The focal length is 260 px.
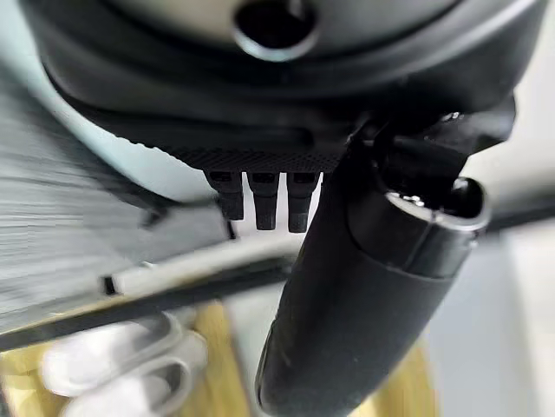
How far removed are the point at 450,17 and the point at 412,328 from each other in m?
0.066

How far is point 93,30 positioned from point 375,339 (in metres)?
0.077

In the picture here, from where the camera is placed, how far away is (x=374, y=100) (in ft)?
0.160

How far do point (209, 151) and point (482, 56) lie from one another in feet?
0.191

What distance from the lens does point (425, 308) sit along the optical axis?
6.6 centimetres

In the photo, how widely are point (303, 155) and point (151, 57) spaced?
1.50 inches

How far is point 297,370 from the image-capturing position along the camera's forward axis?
78 millimetres

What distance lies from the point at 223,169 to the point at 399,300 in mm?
62

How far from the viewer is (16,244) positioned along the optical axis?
45.3 cm

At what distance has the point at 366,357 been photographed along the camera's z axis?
0.219 ft

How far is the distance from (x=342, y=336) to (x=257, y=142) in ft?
0.162

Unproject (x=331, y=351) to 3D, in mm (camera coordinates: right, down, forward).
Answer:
(10, 33, 66)

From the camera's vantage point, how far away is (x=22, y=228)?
0.465 metres

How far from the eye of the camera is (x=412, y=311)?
6.0 centimetres

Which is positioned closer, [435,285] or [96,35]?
[96,35]

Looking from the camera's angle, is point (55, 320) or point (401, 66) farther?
point (55, 320)

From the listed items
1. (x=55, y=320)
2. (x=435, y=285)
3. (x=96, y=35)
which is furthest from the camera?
(x=55, y=320)

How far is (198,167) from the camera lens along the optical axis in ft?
0.267

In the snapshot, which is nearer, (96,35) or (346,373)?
(96,35)

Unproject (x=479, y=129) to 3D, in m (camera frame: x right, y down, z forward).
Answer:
(0.038, -0.018, 0.053)

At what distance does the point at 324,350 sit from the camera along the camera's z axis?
0.066 m

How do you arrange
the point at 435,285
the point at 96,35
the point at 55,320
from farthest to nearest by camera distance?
the point at 55,320
the point at 435,285
the point at 96,35

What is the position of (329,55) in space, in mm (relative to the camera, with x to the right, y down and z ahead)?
(6, -26, 42)
